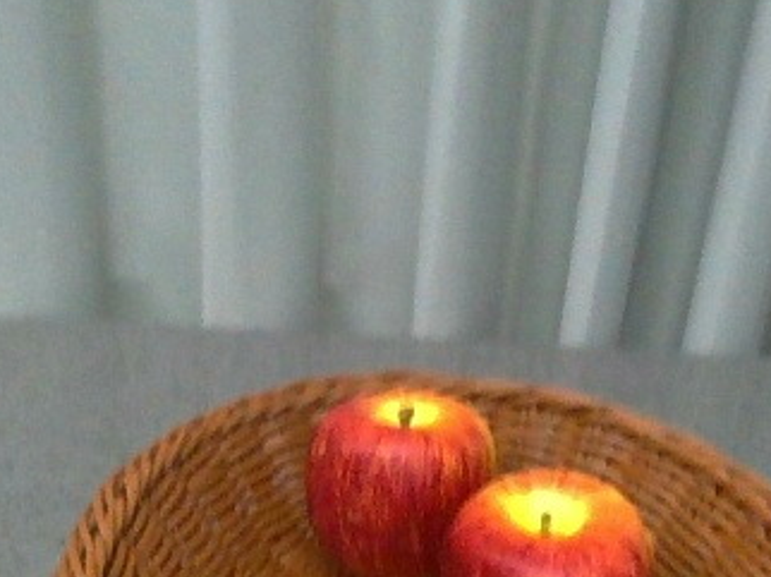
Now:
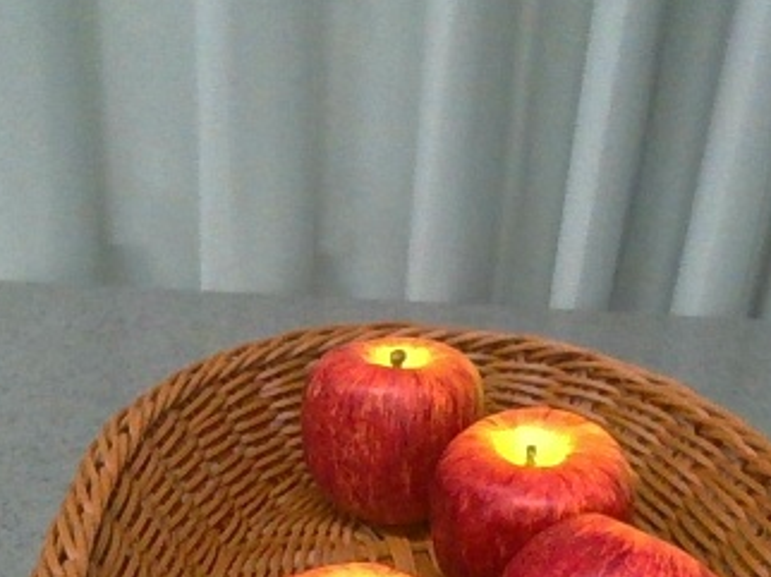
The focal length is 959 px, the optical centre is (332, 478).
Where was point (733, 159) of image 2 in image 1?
[746, 196]
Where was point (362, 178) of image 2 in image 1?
[368, 213]
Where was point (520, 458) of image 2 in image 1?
[535, 527]
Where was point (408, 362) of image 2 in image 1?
[416, 420]
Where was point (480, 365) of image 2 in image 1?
[491, 418]
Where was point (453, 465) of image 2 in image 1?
[465, 535]
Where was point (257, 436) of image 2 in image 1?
[259, 493]
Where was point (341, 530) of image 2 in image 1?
out of view
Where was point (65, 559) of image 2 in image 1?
out of view
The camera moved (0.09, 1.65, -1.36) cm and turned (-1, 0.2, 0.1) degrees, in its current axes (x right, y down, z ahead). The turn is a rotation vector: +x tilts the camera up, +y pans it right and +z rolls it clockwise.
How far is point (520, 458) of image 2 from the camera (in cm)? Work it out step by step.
In image 1: (535, 527)
Lens distortion: small
Corrected for the turn = (535, 527) rotated by (1, -0.2, -0.1) degrees = (531, 510)
Shift in y = 510 - 458 = 52 px
Pixels from centre = 510 - 478 = 32 px
Depth = (focal length × move down - pixels from centre × move ahead) / shift = (959 × 1.65 - 32 × (-1.36)) / 52 = (1582.35 - (-43.52)) / 52 = 1625.87 / 52 = 31.3 cm
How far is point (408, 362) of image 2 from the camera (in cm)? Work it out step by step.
In image 1: (416, 420)
Lens distortion: small
Corrected for the turn = (416, 420) rotated by (1, -0.2, -0.1) degrees = (413, 403)
Shift in y = 403 - 362 = 41 px
Pixels from centre = 403 - 478 = -75 px
Depth = (focal length × move down - pixels from centre × move ahead) / shift = (959 × 1.65 - (-75) × (-1.36)) / 41 = (1582.35 - 102) / 41 = 1480.35 / 41 = 36.1 cm
